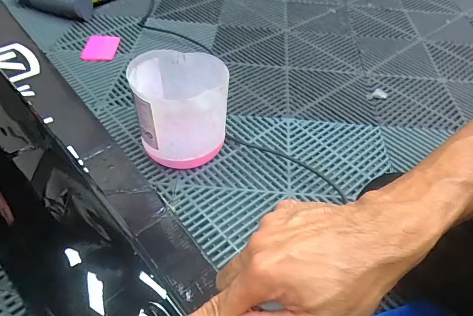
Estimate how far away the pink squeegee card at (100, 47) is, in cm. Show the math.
Edge pixels: (83, 48), (118, 48)
True size ≈ 8.8 cm
Size in pixels = 118 - 83 = 35 px
Focal length ≈ 350 px
Depth = focal length * true size / size in pixels = 350 * 8.8 / 35 = 88.0 cm
